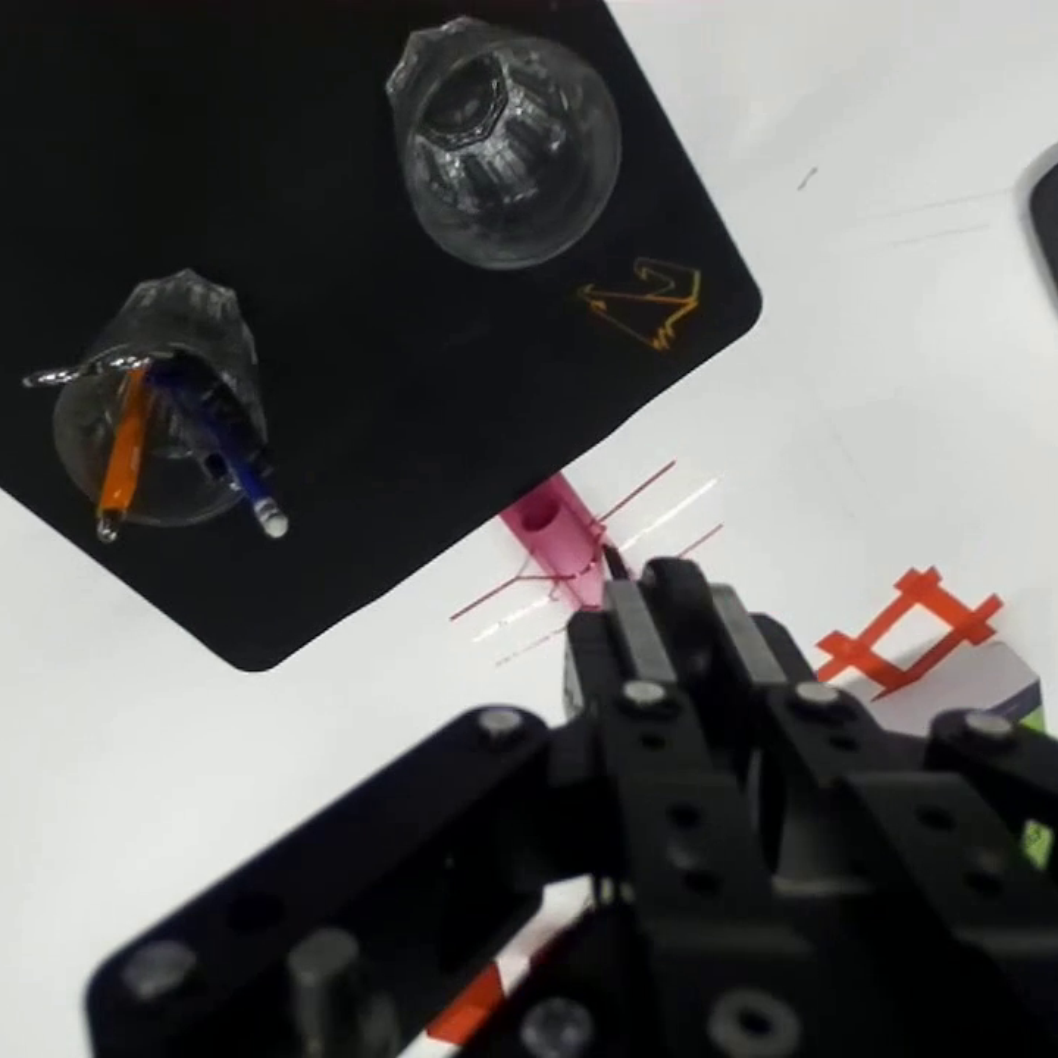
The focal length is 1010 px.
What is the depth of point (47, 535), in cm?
53.5
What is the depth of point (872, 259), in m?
0.539
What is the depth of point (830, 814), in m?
0.108
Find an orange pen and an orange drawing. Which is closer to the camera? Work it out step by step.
Orange pen: pixel (132, 420), depth ≈ 36.7 cm
Orange drawing: pixel (648, 310), depth ≈ 52.9 cm
Comparison: 36.7 < 52.9
Closer to the camera: orange pen
